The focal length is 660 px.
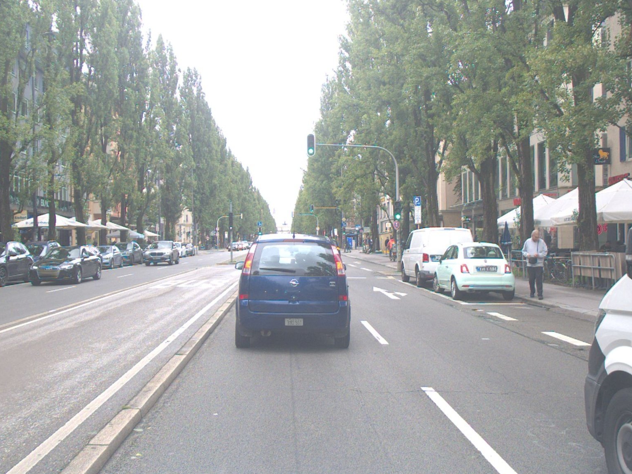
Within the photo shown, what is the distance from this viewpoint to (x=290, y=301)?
8913 mm

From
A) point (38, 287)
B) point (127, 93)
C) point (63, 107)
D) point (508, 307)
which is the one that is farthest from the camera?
point (127, 93)

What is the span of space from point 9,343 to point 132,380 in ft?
11.3

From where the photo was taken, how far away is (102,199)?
5988 centimetres

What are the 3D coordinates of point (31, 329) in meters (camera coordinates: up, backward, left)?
(-1.45, -10.84, 4.69)

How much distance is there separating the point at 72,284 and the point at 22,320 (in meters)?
13.0

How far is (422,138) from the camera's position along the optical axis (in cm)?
4440

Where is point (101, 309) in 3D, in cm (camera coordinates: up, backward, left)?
(-144, -1375, 448)

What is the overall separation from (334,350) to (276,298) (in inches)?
44.9

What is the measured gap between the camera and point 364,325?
12078 mm

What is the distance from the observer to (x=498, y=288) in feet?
59.6

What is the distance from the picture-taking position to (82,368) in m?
7.40

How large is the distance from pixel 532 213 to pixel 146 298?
58.5 ft

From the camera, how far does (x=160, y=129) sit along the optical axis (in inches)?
3016

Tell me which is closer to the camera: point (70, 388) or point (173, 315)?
point (70, 388)

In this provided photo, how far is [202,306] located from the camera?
46.6ft

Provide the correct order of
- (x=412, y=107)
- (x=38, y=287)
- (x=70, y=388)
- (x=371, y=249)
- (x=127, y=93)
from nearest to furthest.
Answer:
(x=70, y=388) → (x=38, y=287) → (x=412, y=107) → (x=127, y=93) → (x=371, y=249)

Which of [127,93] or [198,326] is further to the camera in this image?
[127,93]

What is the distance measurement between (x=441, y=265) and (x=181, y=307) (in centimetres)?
864

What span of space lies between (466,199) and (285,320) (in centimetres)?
5504

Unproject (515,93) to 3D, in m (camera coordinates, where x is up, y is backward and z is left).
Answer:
(4.54, -22.22, -6.61)

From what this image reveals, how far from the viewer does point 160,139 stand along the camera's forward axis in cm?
7453

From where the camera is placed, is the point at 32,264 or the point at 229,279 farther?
the point at 32,264
